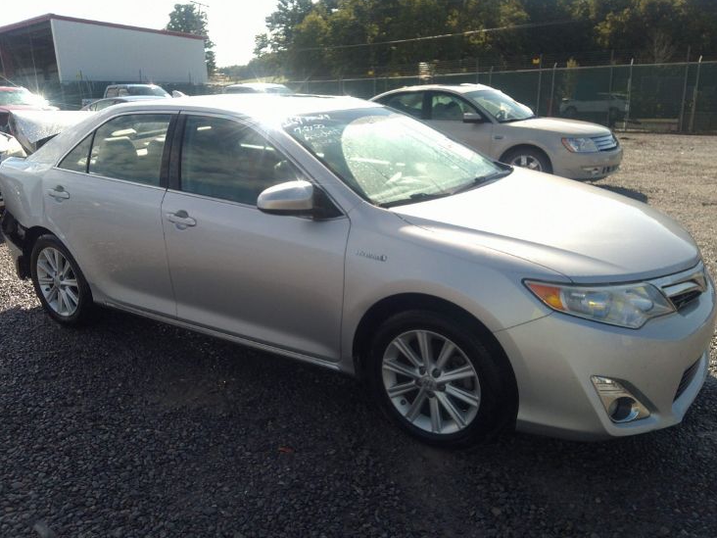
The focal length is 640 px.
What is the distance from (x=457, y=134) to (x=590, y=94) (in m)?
16.2

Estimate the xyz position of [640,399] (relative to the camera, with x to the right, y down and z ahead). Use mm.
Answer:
(1177, 545, 2652)

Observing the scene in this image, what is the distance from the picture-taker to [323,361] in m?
3.35

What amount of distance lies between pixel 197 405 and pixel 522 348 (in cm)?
190

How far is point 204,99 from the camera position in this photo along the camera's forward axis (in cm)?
415

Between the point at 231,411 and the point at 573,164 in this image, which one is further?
the point at 573,164

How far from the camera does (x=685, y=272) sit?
2.94 metres

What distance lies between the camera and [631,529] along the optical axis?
99.5 inches

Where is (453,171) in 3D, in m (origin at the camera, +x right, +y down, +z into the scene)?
(0.57, -0.58, 3.85)

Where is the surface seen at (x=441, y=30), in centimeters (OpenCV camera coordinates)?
(630, -1809, 4906)

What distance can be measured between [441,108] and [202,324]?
7.40 metres

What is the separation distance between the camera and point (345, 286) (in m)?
3.12

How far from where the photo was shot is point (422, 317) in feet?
9.49

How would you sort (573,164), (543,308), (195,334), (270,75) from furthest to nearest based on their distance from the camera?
(270,75), (573,164), (195,334), (543,308)

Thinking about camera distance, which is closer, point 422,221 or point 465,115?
point 422,221

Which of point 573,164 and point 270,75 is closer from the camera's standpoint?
point 573,164

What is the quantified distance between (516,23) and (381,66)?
10361mm

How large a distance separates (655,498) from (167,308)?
2850mm

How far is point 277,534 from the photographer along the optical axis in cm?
256

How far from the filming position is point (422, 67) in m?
36.0

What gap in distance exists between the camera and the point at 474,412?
2.89 meters

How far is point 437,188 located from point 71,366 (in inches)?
102

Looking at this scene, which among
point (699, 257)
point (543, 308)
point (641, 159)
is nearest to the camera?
point (543, 308)
